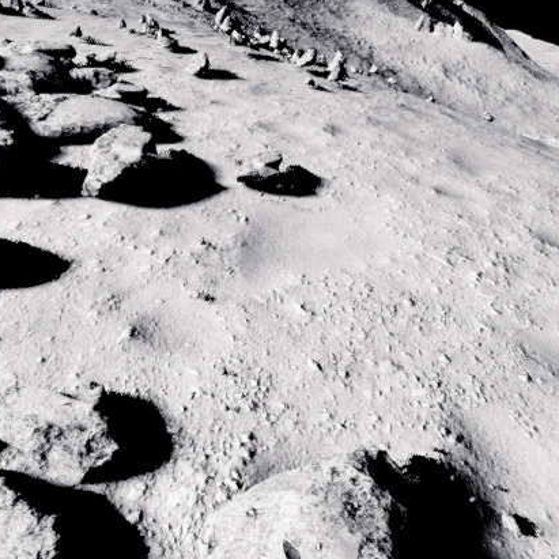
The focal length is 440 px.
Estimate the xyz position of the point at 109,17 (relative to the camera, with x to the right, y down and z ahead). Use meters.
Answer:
(-5.48, -8.39, 15.15)

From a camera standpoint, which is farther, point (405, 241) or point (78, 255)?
point (405, 241)

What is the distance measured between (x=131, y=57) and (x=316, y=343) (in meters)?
9.22

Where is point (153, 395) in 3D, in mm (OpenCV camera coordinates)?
(-713, 663, 2425)

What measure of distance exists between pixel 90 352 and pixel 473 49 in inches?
3422

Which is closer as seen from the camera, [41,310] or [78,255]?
[41,310]

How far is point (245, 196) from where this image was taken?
4.68 metres

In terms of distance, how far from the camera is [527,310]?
11.4ft

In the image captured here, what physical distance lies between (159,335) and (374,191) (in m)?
3.37

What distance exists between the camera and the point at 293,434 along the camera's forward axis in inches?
88.9

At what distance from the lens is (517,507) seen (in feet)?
6.60

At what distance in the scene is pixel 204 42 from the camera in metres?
13.2

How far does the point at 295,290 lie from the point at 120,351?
136 centimetres

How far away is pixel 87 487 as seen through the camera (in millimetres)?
1989

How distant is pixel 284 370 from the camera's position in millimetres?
2647

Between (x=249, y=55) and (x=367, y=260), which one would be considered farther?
(x=249, y=55)

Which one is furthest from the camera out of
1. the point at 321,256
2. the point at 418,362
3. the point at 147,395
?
the point at 321,256

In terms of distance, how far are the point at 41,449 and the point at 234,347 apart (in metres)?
1.20

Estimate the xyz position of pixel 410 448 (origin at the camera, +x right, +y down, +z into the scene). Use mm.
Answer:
(706, 915, 2251)

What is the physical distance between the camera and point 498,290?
3.68m

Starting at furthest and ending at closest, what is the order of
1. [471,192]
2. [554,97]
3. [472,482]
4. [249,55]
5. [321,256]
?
[554,97]
[249,55]
[471,192]
[321,256]
[472,482]

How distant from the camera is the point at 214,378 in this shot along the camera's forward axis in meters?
2.54

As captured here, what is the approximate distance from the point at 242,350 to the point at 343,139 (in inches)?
190
